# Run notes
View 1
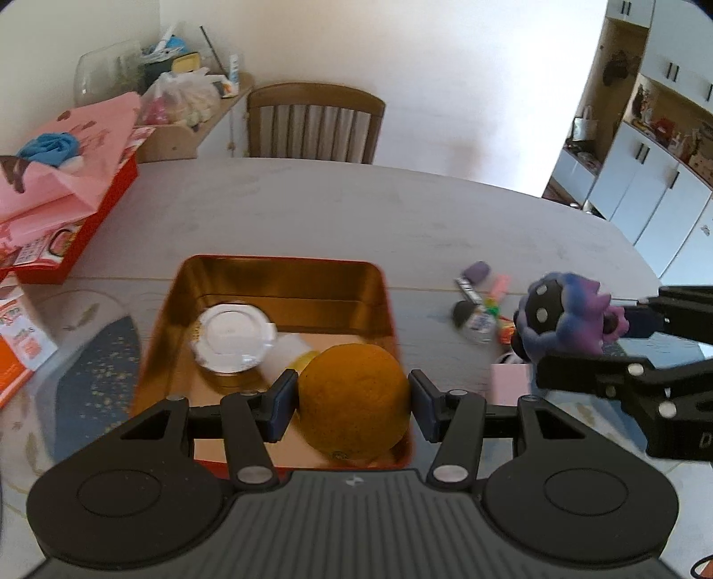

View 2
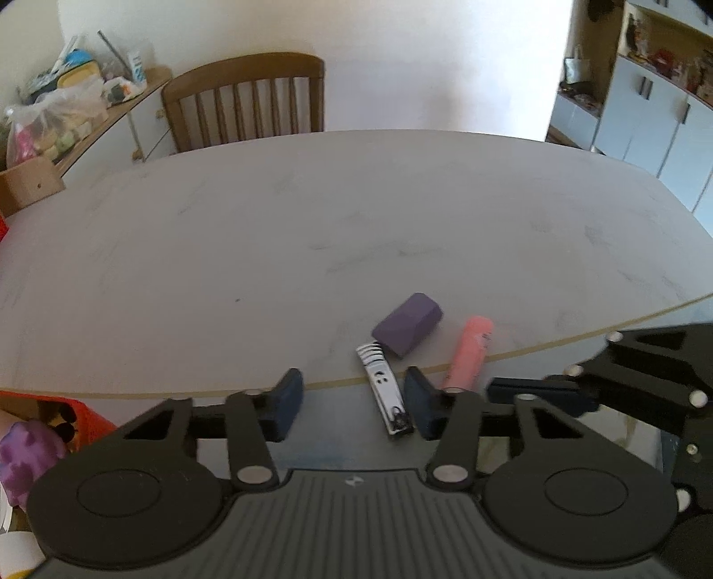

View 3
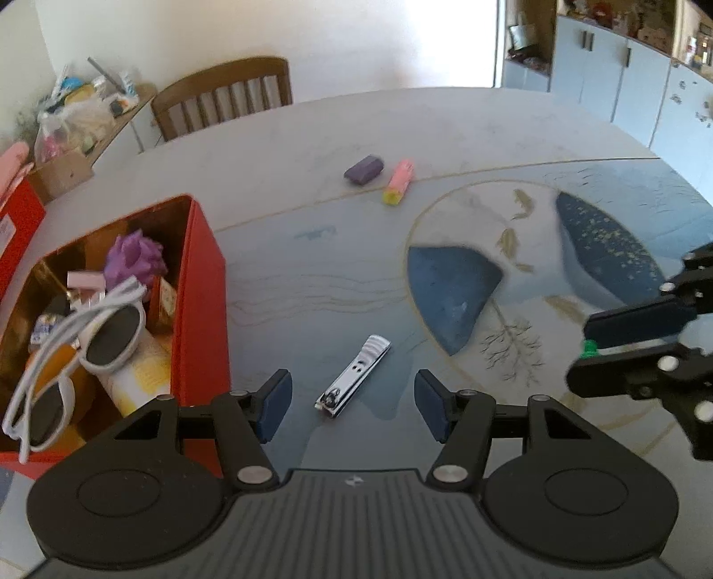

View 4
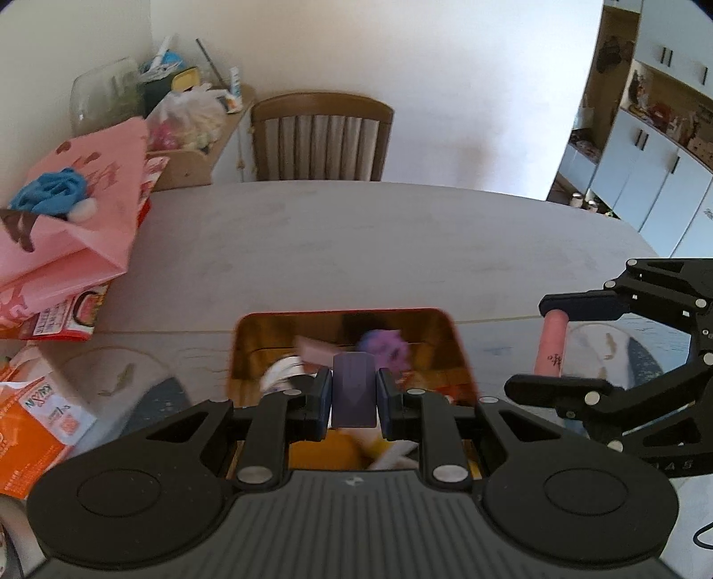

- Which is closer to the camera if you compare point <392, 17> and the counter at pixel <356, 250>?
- The counter at pixel <356, 250>.
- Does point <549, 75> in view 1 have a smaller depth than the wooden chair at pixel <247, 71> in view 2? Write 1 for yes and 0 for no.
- 0
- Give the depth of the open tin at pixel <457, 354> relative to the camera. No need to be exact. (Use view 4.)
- About 26cm.
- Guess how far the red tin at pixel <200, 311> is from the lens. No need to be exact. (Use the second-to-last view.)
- About 17cm.
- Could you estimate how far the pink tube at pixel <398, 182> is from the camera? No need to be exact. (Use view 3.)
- About 28cm.
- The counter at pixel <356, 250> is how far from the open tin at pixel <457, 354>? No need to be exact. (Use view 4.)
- About 21cm.
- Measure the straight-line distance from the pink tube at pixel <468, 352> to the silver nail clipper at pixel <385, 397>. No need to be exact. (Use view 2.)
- About 5cm.
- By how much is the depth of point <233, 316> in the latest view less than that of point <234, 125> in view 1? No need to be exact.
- 46cm.
